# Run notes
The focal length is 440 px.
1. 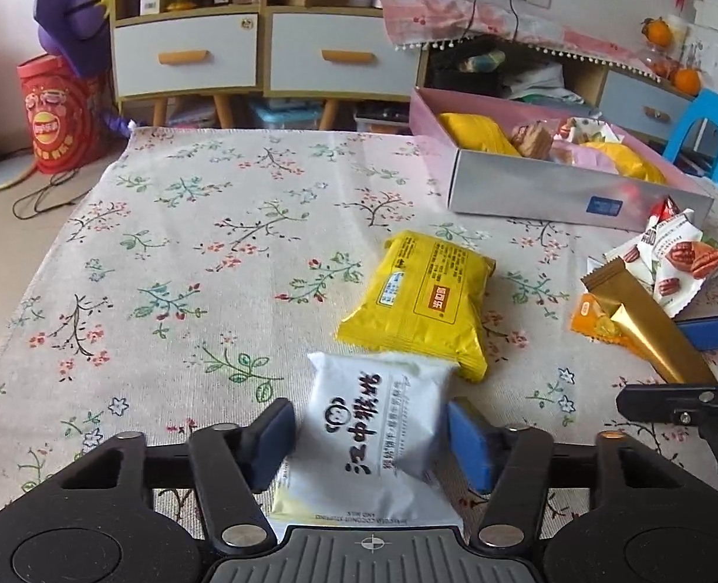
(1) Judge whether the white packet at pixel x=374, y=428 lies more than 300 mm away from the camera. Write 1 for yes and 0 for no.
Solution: 0
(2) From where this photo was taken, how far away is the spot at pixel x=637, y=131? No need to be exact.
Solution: Roughly 1103 mm
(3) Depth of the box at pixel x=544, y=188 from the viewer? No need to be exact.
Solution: Roughly 283 mm
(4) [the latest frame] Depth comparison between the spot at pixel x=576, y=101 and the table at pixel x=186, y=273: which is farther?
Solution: The spot at pixel x=576, y=101
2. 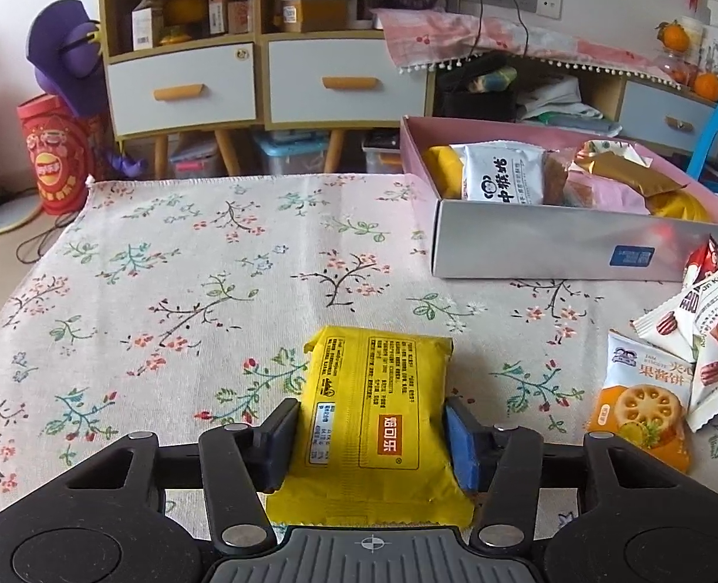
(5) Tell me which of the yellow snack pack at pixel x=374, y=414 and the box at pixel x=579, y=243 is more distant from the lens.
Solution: The box
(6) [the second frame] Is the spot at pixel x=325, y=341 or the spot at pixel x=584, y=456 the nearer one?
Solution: The spot at pixel x=584, y=456
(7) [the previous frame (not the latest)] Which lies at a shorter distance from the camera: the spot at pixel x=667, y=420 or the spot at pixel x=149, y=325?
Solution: The spot at pixel x=667, y=420
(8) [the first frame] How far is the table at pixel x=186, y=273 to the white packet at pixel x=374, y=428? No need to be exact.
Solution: Roughly 145 mm
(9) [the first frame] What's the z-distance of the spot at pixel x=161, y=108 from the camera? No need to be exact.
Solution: Roughly 986 mm
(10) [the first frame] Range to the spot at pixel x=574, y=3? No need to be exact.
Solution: Roughly 1080 mm
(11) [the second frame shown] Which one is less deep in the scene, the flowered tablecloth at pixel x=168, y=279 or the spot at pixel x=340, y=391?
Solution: The spot at pixel x=340, y=391
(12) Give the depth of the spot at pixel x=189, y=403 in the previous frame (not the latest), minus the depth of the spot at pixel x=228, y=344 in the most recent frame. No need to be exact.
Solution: -35 mm
